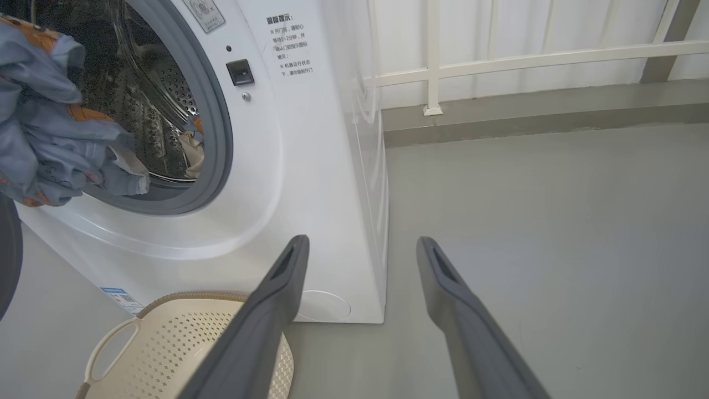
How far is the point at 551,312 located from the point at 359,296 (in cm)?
34.9

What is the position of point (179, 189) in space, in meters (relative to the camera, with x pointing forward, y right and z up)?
(0.386, -0.254, 0.013)

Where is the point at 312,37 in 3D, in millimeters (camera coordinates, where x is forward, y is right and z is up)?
(220, -35, 132)

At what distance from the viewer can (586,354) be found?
0.411 meters

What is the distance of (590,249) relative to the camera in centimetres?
55.7

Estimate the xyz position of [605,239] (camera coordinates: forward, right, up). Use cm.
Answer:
(56.7, 54.0, -8.8)

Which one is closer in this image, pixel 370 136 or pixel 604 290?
pixel 370 136

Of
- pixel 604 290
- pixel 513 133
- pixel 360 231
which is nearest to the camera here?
pixel 360 231

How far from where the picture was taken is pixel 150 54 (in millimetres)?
586

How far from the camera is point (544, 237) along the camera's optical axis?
1.975 feet

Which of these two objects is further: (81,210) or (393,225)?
(393,225)

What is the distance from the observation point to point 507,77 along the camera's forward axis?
100.6 centimetres

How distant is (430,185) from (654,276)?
51.9 centimetres

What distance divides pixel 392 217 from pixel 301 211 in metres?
0.443

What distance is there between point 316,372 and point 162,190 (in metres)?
0.393

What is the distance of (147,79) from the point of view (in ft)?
1.992

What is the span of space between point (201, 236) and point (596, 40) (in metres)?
1.268

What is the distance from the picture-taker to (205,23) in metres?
0.237

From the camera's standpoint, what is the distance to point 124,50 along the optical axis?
0.561 meters

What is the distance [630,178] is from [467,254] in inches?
20.54

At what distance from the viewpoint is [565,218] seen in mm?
633

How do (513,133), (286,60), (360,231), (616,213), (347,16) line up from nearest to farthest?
(286,60), (347,16), (360,231), (616,213), (513,133)

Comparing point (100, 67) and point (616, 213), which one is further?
point (616, 213)
